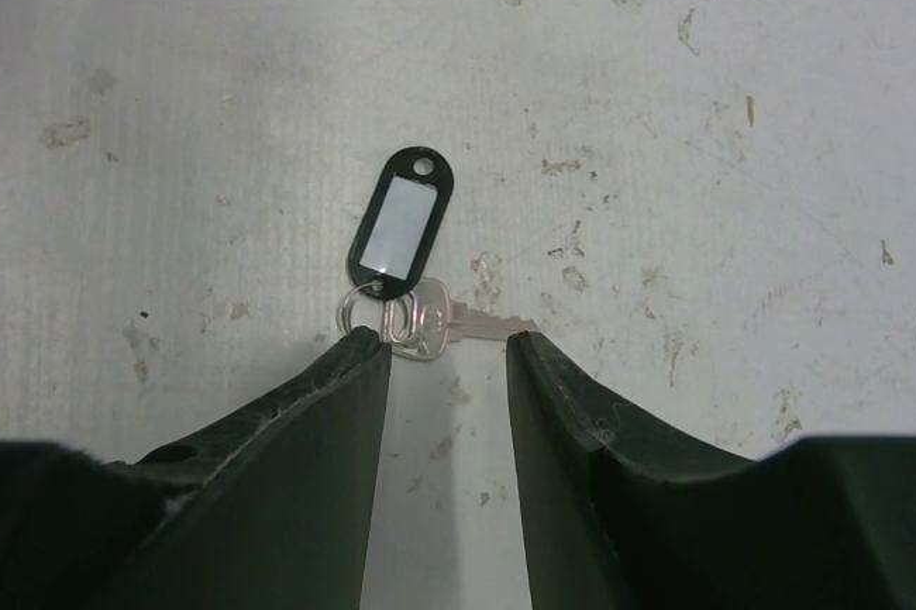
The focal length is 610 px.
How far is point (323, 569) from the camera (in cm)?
8.3
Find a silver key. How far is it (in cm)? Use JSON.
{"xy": [443, 321], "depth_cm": 18.8}
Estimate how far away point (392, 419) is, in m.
0.178
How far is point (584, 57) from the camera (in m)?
0.220
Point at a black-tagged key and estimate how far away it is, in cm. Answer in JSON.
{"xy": [406, 209], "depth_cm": 18.8}
